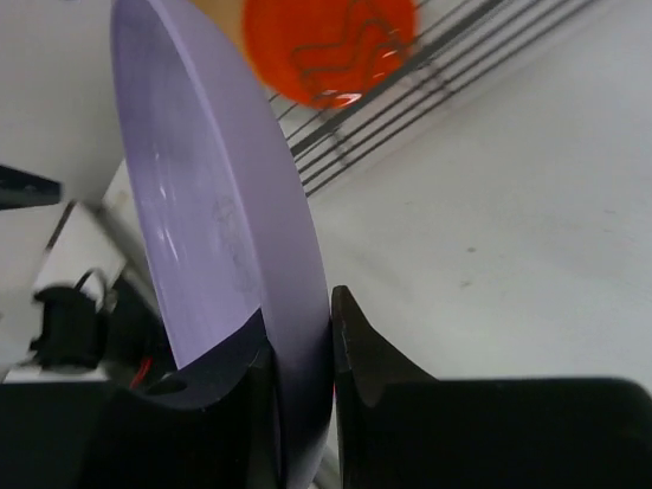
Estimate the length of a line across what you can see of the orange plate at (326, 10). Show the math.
Actual span ~ 14.2 cm
Opposite edges: (244, 27), (413, 27)
Apparent span = 413 - 244 = 169 px
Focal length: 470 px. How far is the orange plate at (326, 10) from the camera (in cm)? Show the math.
Distance from the camera = focal length * actual span / apparent span = 470 * 14.2 / 169 = 39.5 cm
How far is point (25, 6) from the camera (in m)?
0.594
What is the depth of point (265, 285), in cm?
9.3
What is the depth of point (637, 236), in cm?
30.2
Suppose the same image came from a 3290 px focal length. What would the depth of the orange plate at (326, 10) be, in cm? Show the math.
Distance from the camera = focal length * actual span / apparent span = 3290 * 14.2 / 169 = 276.4 cm
